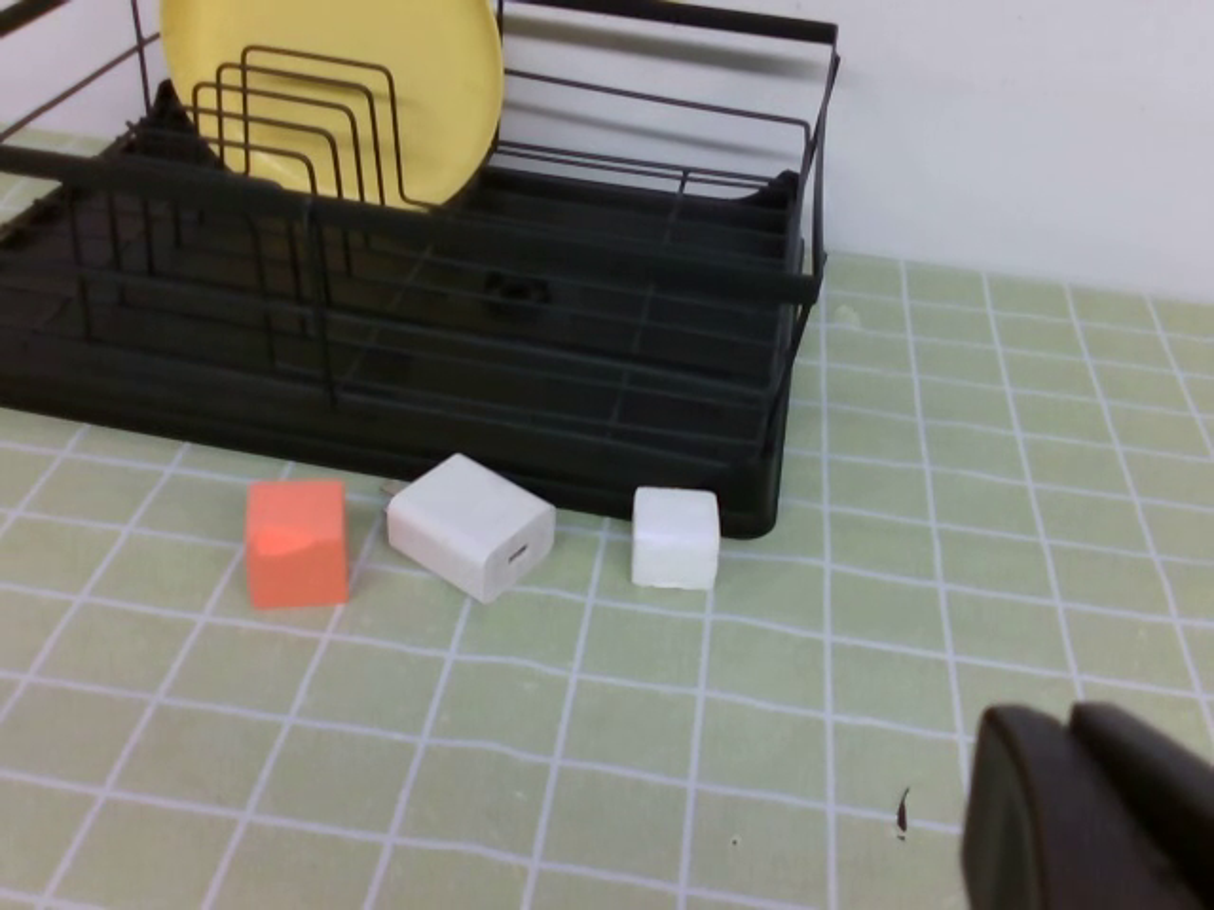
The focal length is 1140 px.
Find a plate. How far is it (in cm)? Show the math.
Location: (355, 99)
Edges: (183, 104), (501, 104)
Span in pixels = 501 - 183 = 318 px
Actual span ~ 17.9 cm
Distance = focal length * actual span / span in pixels = 1140 * 17.9 / 318 = 64.2 cm
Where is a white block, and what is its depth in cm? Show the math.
Location: (461, 520)
Edges: (408, 487), (535, 565)
Span in pixels = sqrt((535 - 408)**2 + (565 - 487)**2) = 149 px
Actual span ~ 6.3 cm
Distance = focal length * actual span / span in pixels = 1140 * 6.3 / 149 = 48.2 cm
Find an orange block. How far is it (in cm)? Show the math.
Location: (296, 516)
Edges: (292, 483), (298, 606)
Span in pixels = sqrt((298 - 292)**2 + (606 - 483)**2) = 123 px
Actual span ~ 5.0 cm
Distance = focal length * actual span / span in pixels = 1140 * 5.0 / 123 = 46.3 cm
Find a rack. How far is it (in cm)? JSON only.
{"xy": [583, 323], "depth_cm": 60.6}
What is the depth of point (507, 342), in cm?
58.5
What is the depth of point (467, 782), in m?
0.41
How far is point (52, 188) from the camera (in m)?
0.67
